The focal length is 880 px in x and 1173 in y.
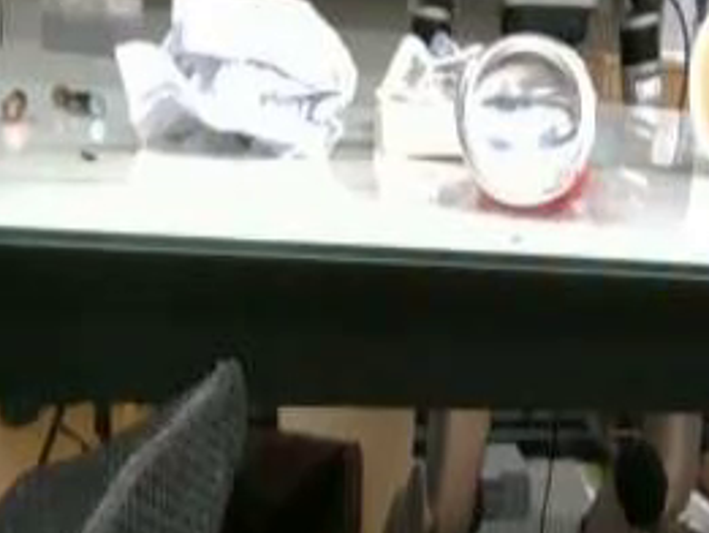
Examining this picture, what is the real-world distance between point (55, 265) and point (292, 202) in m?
0.087

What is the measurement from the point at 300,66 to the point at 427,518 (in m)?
0.755

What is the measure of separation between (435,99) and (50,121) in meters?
0.197

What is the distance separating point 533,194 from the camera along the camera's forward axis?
347 millimetres

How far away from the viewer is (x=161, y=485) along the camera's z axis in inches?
4.02

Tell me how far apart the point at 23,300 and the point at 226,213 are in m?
0.066

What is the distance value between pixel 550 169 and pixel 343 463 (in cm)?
110.0

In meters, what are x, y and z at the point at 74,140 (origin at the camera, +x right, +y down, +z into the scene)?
(-0.124, -0.042, 0.442)

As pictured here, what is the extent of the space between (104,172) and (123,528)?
0.295 m

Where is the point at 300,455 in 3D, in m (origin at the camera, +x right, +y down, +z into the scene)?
(-0.079, 0.223, 1.410)

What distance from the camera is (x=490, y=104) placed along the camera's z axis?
35.8 cm

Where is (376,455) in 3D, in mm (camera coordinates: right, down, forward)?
(40, 233, 1455)

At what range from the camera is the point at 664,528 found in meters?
1.156

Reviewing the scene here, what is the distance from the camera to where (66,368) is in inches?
12.04

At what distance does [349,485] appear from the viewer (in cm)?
135.9

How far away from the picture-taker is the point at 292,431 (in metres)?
1.465

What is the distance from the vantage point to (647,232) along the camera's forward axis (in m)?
0.333

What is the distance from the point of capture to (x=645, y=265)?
0.295 meters
